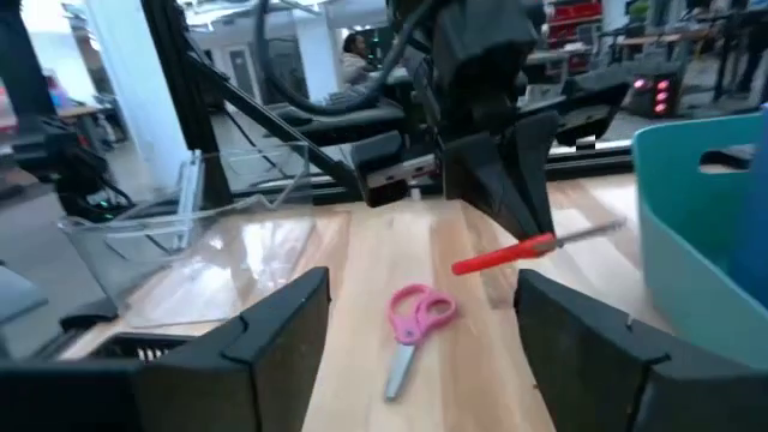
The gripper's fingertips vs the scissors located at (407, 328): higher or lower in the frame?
higher
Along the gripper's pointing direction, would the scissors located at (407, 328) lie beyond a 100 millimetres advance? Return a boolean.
true
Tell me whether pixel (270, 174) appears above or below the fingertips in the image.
above
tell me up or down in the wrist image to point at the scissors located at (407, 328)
down
